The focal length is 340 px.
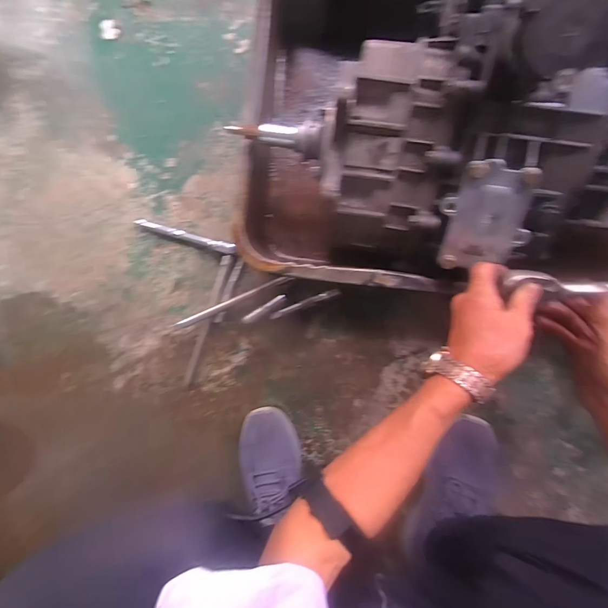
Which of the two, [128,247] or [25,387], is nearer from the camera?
[128,247]

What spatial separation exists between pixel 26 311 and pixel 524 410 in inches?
35.73

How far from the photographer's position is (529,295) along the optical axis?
336 mm

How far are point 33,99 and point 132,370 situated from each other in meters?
0.54

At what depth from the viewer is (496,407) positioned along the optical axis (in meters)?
0.56

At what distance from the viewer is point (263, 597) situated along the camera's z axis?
0.786 ft

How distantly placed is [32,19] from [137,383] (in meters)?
0.69

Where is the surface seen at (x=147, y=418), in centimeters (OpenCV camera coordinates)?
(-28.9, 21.2, 63.4)

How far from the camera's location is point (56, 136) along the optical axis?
63.8 centimetres

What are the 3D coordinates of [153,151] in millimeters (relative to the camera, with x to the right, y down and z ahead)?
(-264, -268, 601)

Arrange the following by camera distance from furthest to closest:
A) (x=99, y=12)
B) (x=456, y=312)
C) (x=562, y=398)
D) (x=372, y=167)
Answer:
(x=99, y=12)
(x=562, y=398)
(x=372, y=167)
(x=456, y=312)

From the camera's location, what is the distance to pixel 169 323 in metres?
0.62

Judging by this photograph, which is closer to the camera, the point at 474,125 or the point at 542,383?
the point at 474,125

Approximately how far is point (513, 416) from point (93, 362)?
2.498 ft

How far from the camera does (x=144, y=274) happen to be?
2.022 feet

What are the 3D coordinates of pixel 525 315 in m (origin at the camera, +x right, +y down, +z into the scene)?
(0.209, 0.011, 0.324)

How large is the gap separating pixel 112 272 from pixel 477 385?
0.60m

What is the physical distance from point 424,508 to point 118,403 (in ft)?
1.83

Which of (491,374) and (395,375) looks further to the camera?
(395,375)

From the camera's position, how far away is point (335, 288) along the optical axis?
22.38 inches

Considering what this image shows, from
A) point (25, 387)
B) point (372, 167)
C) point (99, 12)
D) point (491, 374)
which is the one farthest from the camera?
point (25, 387)

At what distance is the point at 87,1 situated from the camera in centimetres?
60.5

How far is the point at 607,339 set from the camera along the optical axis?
1.047 ft
